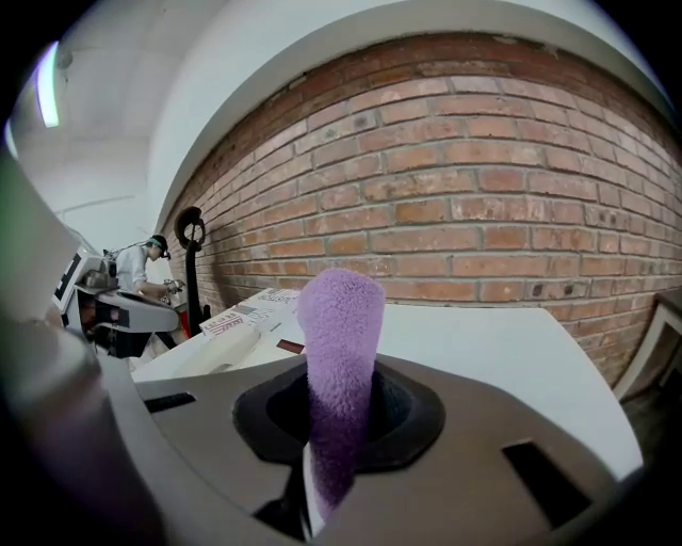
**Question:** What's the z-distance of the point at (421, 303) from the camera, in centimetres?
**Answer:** 36.1

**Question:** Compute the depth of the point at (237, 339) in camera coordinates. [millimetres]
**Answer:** 171

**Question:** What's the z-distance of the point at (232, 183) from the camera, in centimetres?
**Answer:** 54.5

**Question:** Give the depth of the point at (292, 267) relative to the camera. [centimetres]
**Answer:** 51.0

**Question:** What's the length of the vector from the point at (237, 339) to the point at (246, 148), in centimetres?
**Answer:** 66.7

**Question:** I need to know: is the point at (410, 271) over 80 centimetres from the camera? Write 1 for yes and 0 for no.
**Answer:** 0

